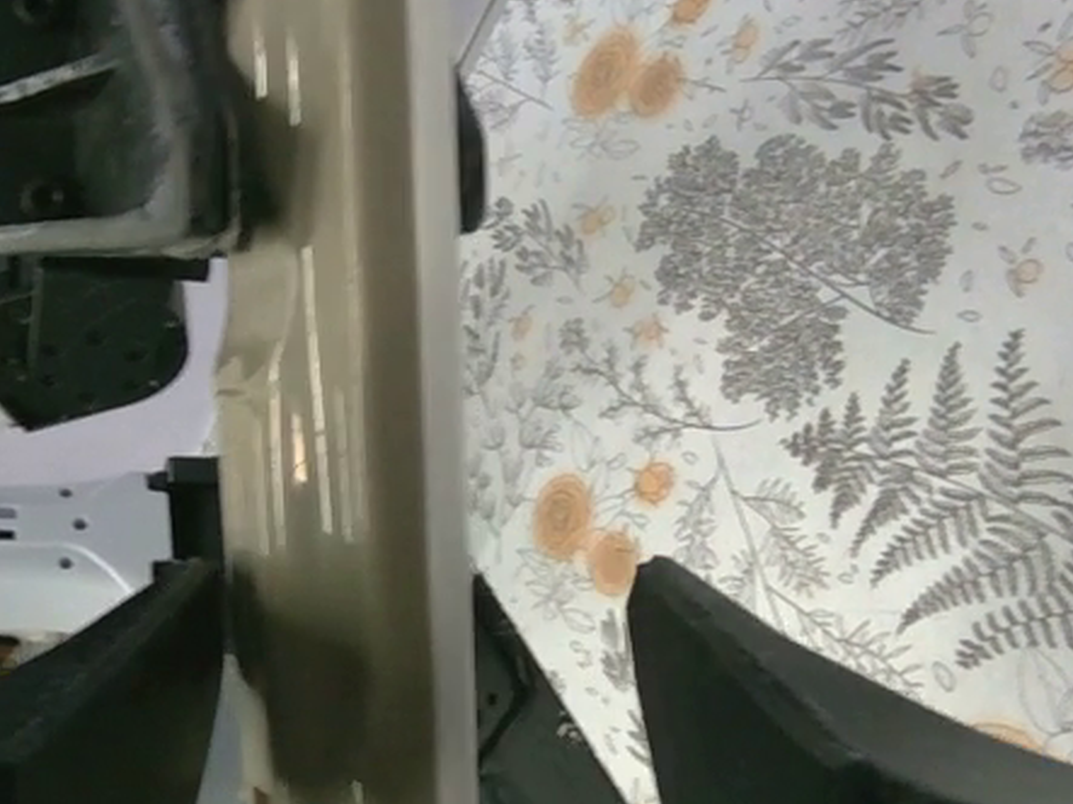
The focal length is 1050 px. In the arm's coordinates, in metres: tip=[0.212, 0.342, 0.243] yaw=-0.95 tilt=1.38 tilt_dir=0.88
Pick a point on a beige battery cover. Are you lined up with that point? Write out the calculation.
Beige battery cover: at (340, 408)
Where the gripper would land, going straight down: (425, 578)
Offset right in the image ≈ 0.027 m (measured in the arm's xy plane; from this camera angle, the point appears left of the landing spot)
Offset up in the image ≈ 0.009 m
Image right, in the arm's axes = (cos(yaw), sin(yaw)) = (cos(-0.95), sin(-0.95)) = (0.582, -0.813)
Image up, in the arm's axes = (-sin(yaw), cos(yaw)) = (0.813, 0.582)
Move = offset right * image right + offset up * image up = 0.027 * (0.582, -0.813) + 0.009 * (0.813, 0.582) = (0.023, -0.017) m
Target = tip + move = (0.212, 0.342) + (0.023, -0.017) = (0.235, 0.325) m
Distance to move = sqrt(0.023^2 + (-0.017)^2) = 0.029 m
Lined up (within 0.02 m)? 0.029 >= 0.02, so no
